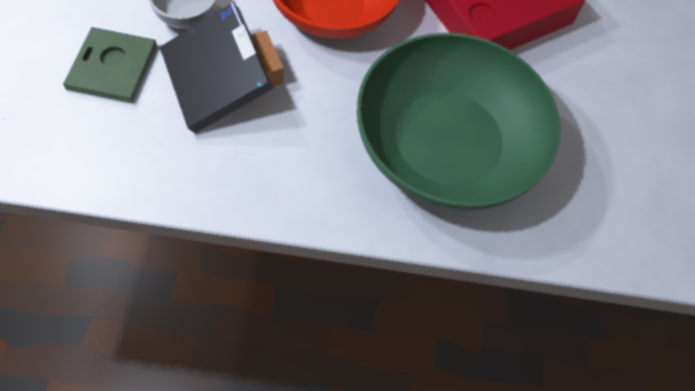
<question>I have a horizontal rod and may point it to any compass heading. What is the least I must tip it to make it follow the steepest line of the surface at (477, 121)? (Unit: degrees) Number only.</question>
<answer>0</answer>
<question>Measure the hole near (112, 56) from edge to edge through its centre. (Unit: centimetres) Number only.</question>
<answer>2.9</answer>
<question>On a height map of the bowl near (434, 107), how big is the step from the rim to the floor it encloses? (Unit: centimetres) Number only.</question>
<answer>5.0</answer>
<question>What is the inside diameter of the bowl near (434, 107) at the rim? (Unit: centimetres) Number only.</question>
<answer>20.5</answer>
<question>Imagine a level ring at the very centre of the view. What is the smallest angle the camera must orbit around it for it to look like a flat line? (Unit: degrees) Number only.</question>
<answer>64</answer>
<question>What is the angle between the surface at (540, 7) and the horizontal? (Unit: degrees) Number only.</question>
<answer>0</answer>
